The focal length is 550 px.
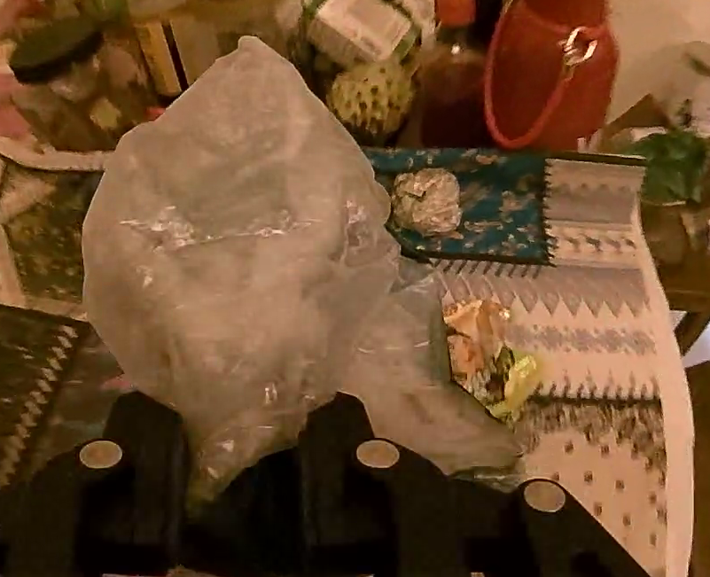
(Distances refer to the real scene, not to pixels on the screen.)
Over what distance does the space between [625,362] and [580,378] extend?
1.49 inches

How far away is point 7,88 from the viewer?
1.519 ft

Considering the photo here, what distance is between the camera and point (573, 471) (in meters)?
0.307

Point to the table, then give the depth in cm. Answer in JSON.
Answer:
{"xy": [581, 302], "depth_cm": 37.5}

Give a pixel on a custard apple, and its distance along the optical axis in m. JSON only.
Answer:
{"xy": [362, 91], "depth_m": 0.438}

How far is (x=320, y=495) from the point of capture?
82 mm

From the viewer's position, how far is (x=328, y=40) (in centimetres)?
48.6

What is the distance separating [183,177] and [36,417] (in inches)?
12.58

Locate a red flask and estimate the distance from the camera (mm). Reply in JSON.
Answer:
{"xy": [554, 47], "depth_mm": 337}

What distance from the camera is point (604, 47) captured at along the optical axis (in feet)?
1.074

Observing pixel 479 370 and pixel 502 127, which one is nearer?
pixel 479 370

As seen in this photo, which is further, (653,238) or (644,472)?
(653,238)

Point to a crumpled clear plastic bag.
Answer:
(235, 233)

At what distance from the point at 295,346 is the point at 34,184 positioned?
463 millimetres

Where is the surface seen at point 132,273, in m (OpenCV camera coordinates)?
(-0.043, -0.002, 0.099)

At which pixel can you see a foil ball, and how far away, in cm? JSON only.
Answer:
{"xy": [426, 202], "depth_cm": 39.1}

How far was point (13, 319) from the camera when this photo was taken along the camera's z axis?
0.386 meters

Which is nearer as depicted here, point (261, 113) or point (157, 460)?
point (157, 460)

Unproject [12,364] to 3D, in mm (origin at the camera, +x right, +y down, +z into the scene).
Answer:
(-261, 68, 362)

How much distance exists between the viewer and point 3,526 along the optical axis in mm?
63

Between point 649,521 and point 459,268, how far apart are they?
222 mm

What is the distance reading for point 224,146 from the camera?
0.113 metres

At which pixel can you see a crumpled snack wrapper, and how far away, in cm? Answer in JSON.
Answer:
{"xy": [487, 346], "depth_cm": 34.9}
